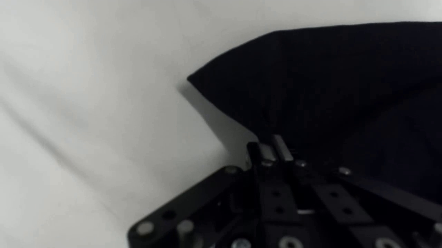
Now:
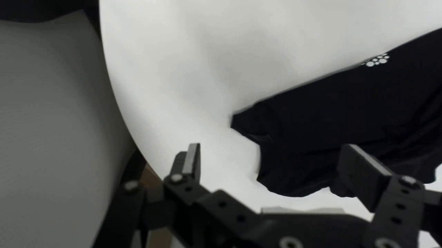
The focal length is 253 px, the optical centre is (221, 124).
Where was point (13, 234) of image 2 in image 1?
out of view
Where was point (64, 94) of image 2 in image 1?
out of view
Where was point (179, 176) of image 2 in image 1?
on the gripper
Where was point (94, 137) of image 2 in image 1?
out of view
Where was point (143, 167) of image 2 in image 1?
out of view
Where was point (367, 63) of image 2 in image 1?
out of view
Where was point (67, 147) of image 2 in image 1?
out of view
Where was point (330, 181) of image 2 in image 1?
out of view
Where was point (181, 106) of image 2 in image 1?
out of view
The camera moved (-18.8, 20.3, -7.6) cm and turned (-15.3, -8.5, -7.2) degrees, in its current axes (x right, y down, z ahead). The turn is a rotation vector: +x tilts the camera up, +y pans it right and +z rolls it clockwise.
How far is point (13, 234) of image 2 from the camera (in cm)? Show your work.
Same point in image 1: out of view, so can't triangulate
Estimated depth ≈ 28.7 cm
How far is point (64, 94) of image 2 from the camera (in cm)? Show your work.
Same point in image 1: out of view, so can't triangulate
Estimated depth ≈ 36.8 cm
